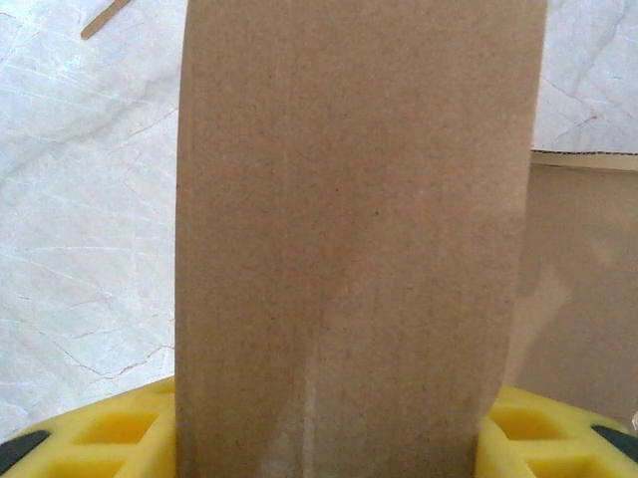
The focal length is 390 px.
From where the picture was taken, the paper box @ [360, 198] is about 0.057 metres away.
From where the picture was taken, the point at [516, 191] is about 0.054 metres away.
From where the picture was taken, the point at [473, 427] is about 0.062 metres away.
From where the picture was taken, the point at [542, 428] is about 0.066 metres away.
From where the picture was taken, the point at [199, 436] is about 0.063 metres away.
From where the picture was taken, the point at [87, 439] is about 0.064 metres away.
